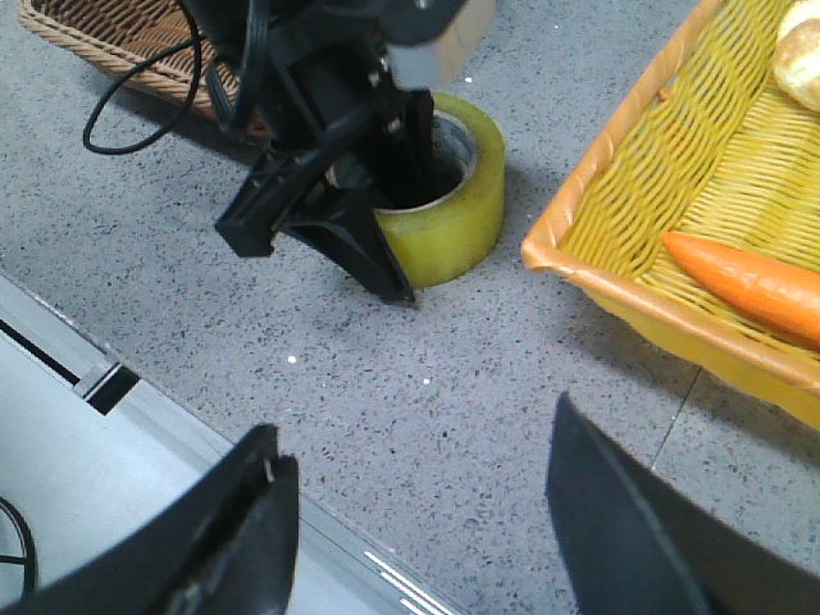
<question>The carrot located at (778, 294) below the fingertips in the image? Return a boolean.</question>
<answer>false</answer>
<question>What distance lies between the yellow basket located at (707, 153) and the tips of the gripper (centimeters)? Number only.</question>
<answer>31.1</answer>
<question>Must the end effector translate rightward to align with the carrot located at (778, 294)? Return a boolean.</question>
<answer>true</answer>
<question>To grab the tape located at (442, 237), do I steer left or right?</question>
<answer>right</answer>
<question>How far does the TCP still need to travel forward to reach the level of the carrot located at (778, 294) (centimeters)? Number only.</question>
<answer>16.3</answer>
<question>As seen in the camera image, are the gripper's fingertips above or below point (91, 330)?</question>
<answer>below</answer>
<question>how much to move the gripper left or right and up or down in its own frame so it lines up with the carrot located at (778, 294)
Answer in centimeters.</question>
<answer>right: 15.8 / down: 2.7</answer>
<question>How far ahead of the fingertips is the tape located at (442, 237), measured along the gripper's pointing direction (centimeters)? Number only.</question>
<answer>21.2</answer>
